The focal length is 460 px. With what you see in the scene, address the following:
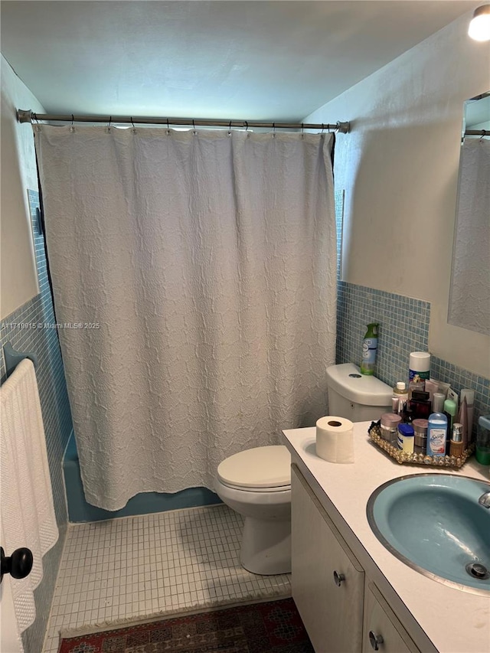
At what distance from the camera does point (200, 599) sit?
190 centimetres

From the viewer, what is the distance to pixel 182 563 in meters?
2.10

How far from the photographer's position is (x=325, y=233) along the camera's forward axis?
2.30m

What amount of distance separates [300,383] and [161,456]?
0.82m

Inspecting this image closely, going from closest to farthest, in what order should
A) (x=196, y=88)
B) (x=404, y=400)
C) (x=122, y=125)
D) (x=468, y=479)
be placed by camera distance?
(x=468, y=479) → (x=404, y=400) → (x=196, y=88) → (x=122, y=125)

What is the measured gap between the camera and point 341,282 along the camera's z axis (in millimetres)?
2418

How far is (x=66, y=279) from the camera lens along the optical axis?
2.07 metres

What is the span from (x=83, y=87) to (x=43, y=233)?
67 centimetres

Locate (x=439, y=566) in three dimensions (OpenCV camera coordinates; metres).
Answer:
(0.46, 0.57, 1.09)

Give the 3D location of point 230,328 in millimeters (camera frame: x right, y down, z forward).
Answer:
(-74, 11, 2279)

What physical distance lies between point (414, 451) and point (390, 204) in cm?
101

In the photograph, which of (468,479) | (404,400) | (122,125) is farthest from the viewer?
(122,125)

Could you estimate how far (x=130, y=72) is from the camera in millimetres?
1822

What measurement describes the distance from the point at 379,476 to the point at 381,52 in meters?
1.48

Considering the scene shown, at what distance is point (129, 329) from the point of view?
2.18m

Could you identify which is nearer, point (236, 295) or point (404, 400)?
point (404, 400)

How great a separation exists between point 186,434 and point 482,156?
69.6 inches

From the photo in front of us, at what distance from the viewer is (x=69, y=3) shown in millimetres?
1268

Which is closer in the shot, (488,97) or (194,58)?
(488,97)

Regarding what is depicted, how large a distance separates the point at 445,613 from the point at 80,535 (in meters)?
1.96

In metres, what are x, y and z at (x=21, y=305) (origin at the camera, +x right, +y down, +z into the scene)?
(-0.82, -0.08, 1.69)

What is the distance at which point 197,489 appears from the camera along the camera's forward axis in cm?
250

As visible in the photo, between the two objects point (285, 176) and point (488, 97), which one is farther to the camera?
point (285, 176)
